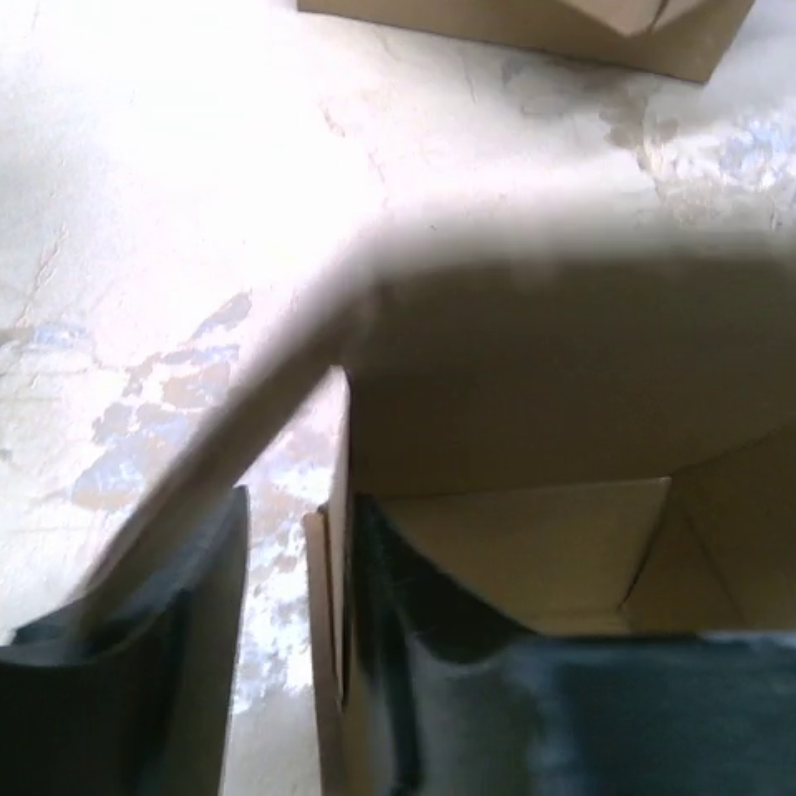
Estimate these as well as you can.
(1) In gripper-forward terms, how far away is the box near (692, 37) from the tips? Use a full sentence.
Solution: Ignoring sideways offset, the box near (692, 37) is ahead of the fingertips along the tool axis by 12.3 inches.
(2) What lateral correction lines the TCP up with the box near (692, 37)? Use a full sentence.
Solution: Relative to the jaws, the side-to-side position of the box near (692, 37) is 8.3 inches right.
